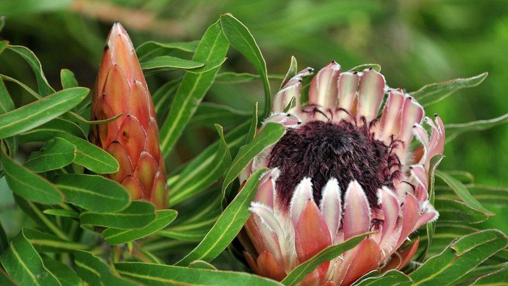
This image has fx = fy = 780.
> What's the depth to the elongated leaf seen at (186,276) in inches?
~13.2 inches.
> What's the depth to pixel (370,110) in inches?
~15.5 inches.
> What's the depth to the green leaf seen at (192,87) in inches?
~15.6 inches.
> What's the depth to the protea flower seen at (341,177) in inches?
~14.3 inches.
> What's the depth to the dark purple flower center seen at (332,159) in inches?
~14.5 inches.
